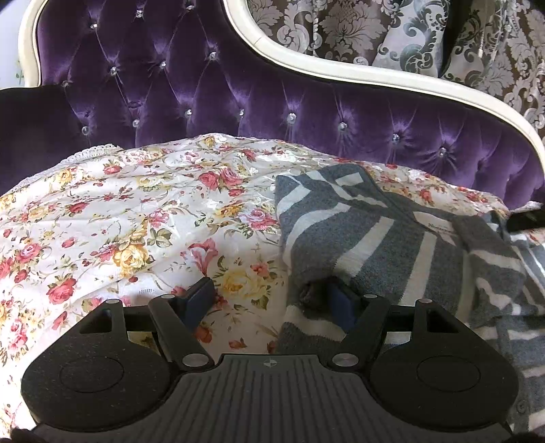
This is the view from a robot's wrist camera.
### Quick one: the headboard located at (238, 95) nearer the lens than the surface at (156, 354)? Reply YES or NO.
NO

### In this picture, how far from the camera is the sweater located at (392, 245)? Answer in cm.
17.5 centimetres

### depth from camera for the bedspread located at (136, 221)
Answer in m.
0.192 metres

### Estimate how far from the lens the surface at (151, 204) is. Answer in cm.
21.5 centimetres

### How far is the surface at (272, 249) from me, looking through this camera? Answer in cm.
18.0 centimetres

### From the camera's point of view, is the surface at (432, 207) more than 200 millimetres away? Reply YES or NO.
YES

